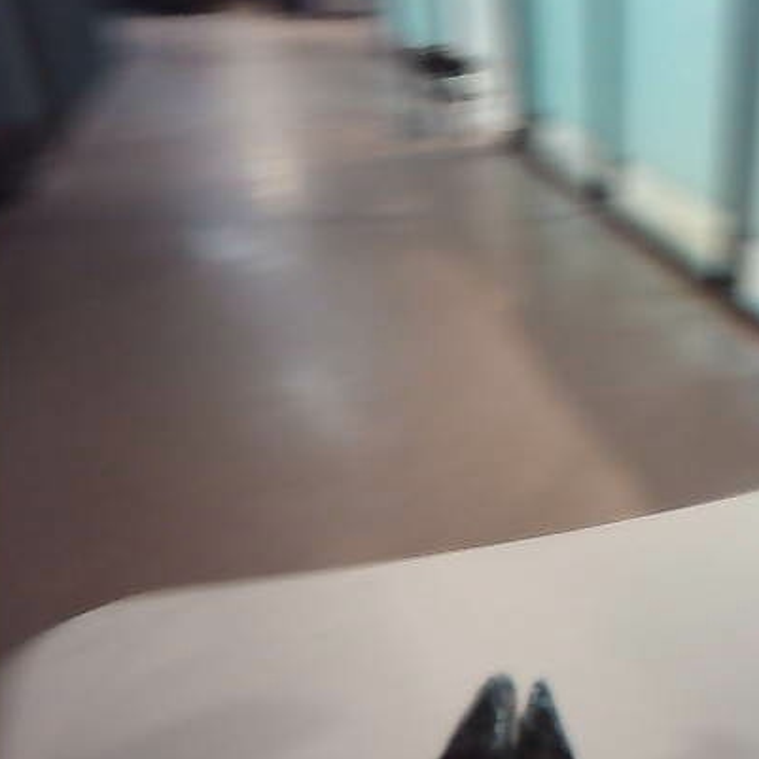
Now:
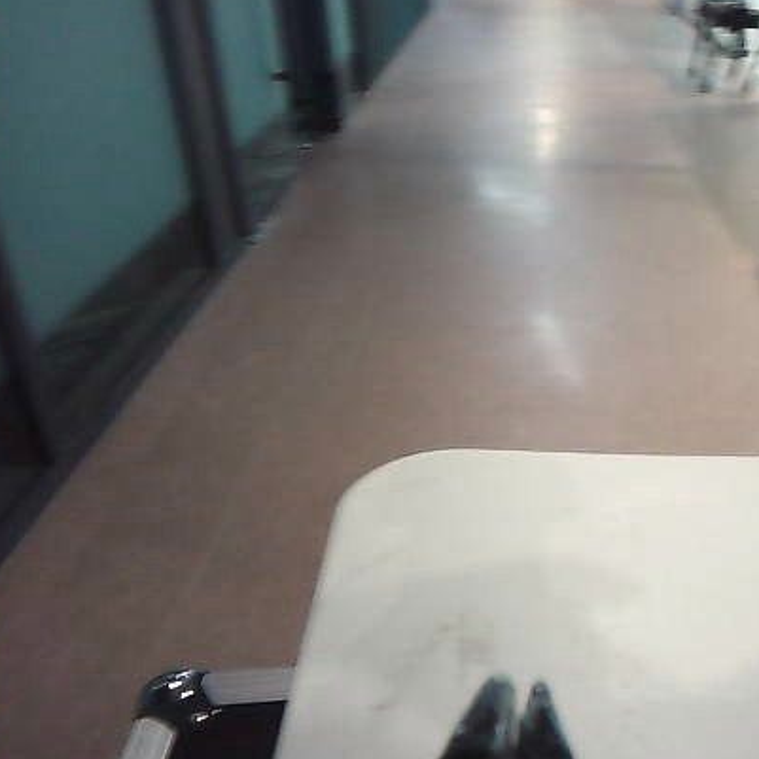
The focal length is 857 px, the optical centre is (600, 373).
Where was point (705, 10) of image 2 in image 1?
[418, 56]
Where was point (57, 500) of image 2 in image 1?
out of view
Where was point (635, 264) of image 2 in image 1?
[380, 319]
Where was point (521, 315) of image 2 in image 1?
[261, 387]
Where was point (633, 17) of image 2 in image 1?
[352, 62]
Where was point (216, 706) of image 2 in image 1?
out of view
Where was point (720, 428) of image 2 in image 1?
[482, 478]
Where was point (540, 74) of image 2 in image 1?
[258, 125]
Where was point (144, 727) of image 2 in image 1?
out of view
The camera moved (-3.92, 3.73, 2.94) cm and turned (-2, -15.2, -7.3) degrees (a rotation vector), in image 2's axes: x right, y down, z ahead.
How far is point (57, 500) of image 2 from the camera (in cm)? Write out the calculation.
Match in image 1: out of view, so can't triangulate
Depth ≈ 149.9 cm
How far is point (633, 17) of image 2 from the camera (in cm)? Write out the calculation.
Match in image 1: (352, 62)
Lens distortion: small
With the camera's turn undone = (352, 62) rotated by (2, 15.2, 7.3) degrees = (626, 25)
Disparity in y = 25 - 17 = 8 px, too small to triangulate
Depth ≈ 610.2 cm
